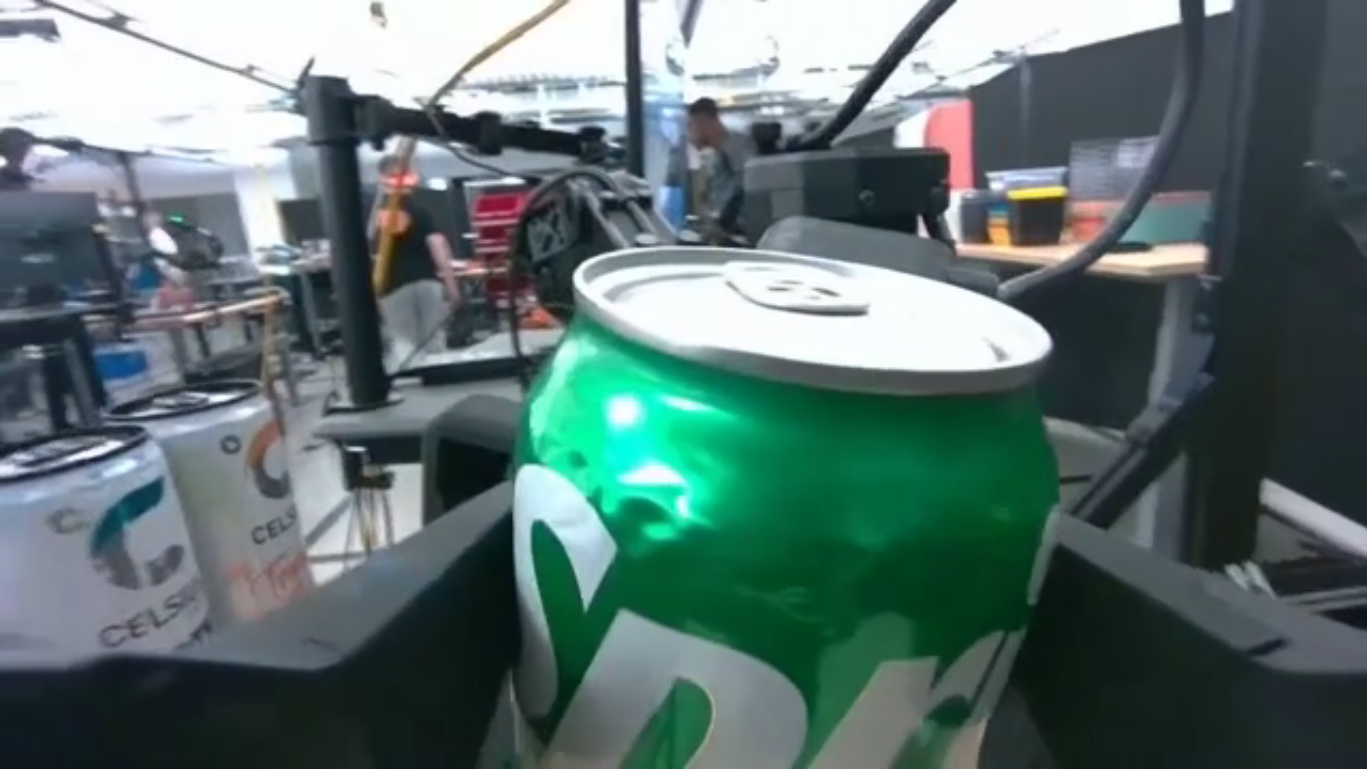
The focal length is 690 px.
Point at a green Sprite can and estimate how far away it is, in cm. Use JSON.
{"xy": [784, 498], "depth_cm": 6.3}
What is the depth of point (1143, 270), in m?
1.728
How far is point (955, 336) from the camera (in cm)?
7.5
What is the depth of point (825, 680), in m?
0.067
